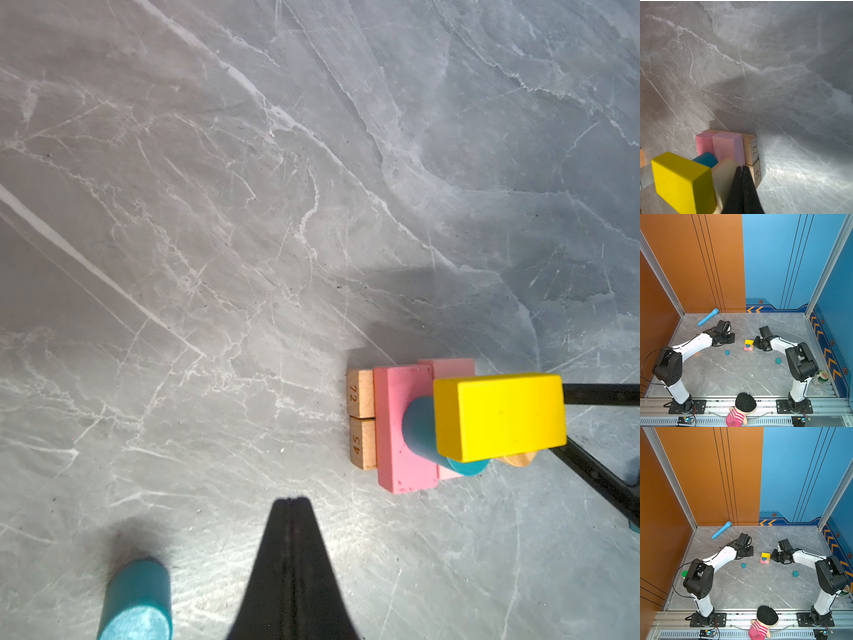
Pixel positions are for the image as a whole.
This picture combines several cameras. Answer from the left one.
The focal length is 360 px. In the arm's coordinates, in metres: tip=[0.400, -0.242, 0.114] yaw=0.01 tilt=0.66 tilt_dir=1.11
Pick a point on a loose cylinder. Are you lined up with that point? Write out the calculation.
Loose cylinder: at (136, 598)
Going straight down, the gripper lands at: (224, 439)
Offset right in the image ≈ -0.039 m
Offset up in the image ≈ -0.051 m
Image right, in the arm's axes = (cos(yaw), sin(yaw)) = (cos(0.01), sin(0.01)) = (1.000, 0.010)
Image up, in the arm's axes = (-sin(yaw), cos(yaw)) = (-0.010, 1.000)
Move = offset right * image right + offset up * image up = -0.039 * (1.000, 0.010) + (-0.051) * (-0.010, 1.000) = (-0.038, -0.051) m
New position = tip + move = (0.400, -0.242) + (-0.038, -0.051) = (0.362, -0.293) m
Length of the move = sqrt((-0.038)^2 + (-0.051)^2) = 0.064 m
Lined up (within 0.02 m)? 0.064 >= 0.02, so no
